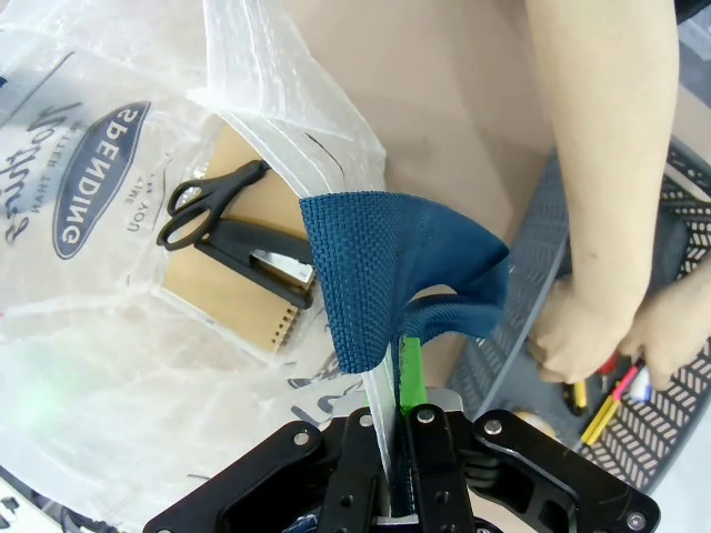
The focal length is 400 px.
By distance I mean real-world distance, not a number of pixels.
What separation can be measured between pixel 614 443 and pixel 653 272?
191mm

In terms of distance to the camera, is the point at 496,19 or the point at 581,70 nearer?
the point at 581,70

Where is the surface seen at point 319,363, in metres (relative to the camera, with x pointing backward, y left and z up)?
(-0.400, 0.037, -0.091)

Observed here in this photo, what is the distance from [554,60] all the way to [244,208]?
0.899ft

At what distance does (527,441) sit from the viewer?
95 millimetres

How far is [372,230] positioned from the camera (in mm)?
94

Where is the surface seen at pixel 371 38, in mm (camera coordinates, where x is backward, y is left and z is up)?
(-339, -14, 225)

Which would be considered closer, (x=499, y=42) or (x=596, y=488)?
(x=596, y=488)

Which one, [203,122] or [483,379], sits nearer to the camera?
[483,379]

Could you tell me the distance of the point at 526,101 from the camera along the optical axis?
34.2 centimetres

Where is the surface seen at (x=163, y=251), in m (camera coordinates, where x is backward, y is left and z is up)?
(-0.382, 0.198, 0.023)

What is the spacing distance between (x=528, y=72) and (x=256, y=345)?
15.31 inches

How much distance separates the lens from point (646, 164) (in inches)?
7.02

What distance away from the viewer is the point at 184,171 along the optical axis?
14.39 inches

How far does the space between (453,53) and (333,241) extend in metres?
0.334

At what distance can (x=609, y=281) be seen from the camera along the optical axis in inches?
9.08

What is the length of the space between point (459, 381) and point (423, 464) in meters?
0.278

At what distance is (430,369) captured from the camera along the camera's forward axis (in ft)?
1.286

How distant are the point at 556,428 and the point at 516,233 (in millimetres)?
224

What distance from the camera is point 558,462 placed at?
8.5 centimetres

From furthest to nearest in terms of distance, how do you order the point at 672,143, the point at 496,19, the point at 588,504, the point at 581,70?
the point at 496,19 > the point at 672,143 > the point at 581,70 > the point at 588,504

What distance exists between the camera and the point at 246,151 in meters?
0.366

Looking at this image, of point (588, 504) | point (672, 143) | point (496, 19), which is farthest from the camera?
point (496, 19)
